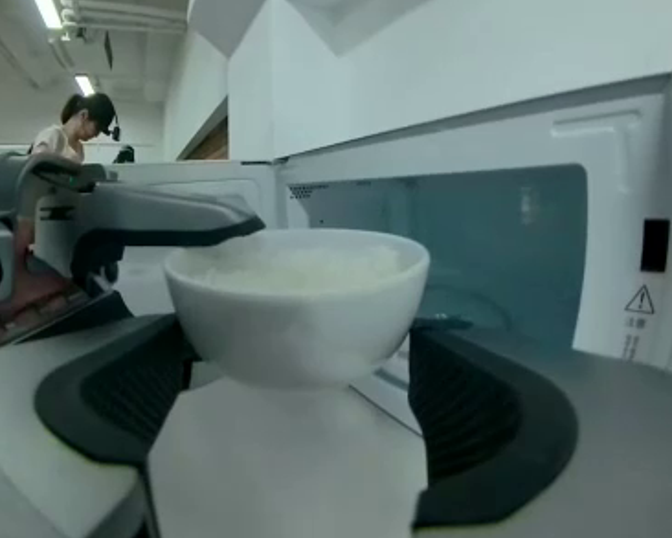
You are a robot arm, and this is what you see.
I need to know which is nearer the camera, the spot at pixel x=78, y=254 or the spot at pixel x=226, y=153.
spot at pixel x=78, y=254
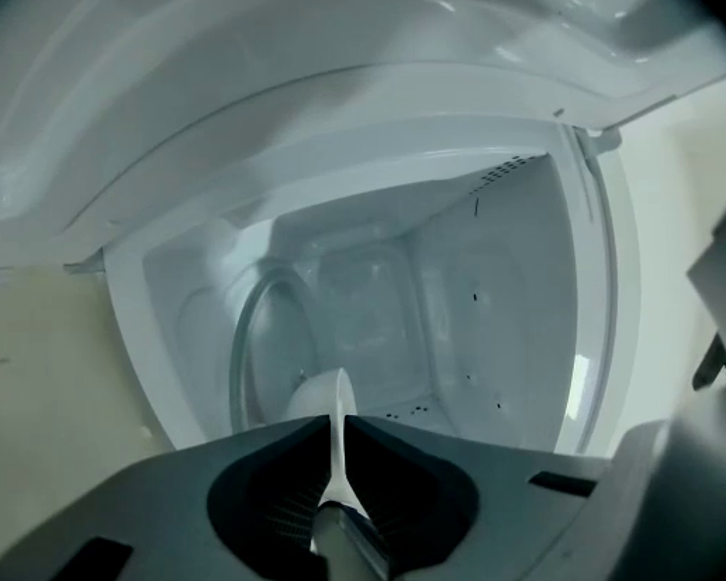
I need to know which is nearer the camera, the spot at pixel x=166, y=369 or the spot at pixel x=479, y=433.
spot at pixel x=166, y=369
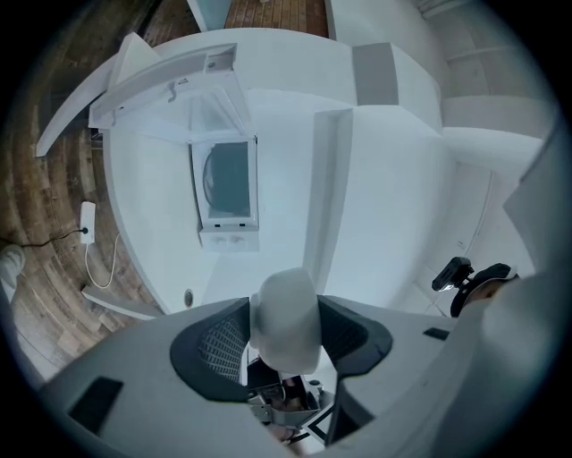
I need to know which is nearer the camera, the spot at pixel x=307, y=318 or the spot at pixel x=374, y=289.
spot at pixel x=307, y=318
